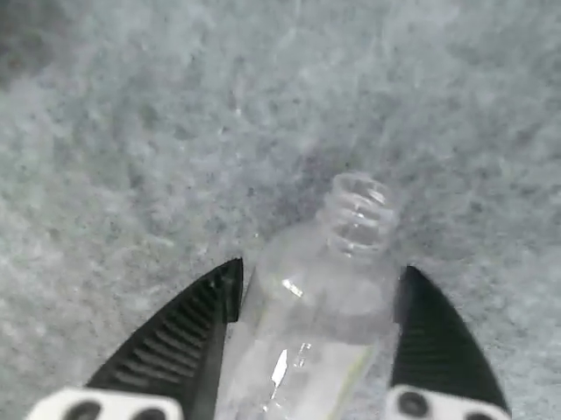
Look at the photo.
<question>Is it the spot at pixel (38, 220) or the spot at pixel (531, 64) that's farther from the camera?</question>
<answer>The spot at pixel (38, 220).</answer>
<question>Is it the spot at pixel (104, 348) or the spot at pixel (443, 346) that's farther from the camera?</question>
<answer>The spot at pixel (104, 348).</answer>
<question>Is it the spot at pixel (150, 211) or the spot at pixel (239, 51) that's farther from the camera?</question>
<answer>The spot at pixel (150, 211).</answer>
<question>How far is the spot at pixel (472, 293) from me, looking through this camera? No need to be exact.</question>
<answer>136 mm.</answer>
